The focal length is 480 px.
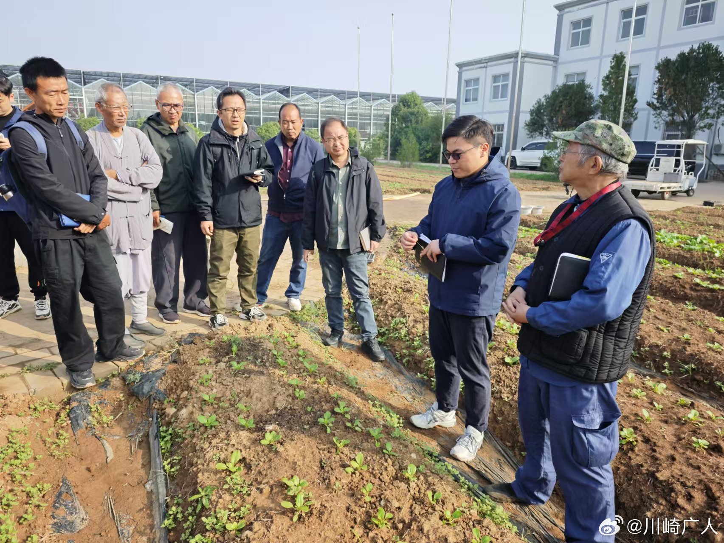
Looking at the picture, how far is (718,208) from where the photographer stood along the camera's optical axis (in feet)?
42.7

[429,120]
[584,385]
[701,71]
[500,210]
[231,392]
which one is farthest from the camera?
[429,120]

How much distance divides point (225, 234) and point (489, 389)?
8.79ft

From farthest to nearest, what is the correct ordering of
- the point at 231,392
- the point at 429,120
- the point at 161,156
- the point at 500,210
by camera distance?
the point at 429,120 > the point at 161,156 > the point at 231,392 > the point at 500,210

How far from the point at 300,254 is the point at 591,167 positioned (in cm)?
344

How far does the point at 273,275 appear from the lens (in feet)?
20.9

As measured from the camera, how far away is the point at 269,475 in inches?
100

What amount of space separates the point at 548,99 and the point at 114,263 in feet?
92.6

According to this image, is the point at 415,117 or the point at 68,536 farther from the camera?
the point at 415,117

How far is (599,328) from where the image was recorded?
210 centimetres

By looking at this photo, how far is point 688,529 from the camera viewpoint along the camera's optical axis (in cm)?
253

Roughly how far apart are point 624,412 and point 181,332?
12.1 ft

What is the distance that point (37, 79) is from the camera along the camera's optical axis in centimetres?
304

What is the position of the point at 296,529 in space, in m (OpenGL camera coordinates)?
(-0.31, -1.20, -2.24)

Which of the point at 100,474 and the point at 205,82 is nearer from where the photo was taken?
the point at 100,474

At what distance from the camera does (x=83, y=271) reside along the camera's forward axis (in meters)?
3.35

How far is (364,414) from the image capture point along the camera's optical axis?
3238 millimetres

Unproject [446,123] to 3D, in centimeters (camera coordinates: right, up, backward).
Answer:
(557, 982, -3197)

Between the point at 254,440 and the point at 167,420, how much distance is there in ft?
2.45

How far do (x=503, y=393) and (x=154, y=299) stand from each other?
12.2ft

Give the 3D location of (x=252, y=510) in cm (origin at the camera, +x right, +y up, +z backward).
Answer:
(-53, -116, -234)

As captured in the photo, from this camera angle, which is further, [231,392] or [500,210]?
[231,392]

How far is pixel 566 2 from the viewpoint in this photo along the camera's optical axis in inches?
1160
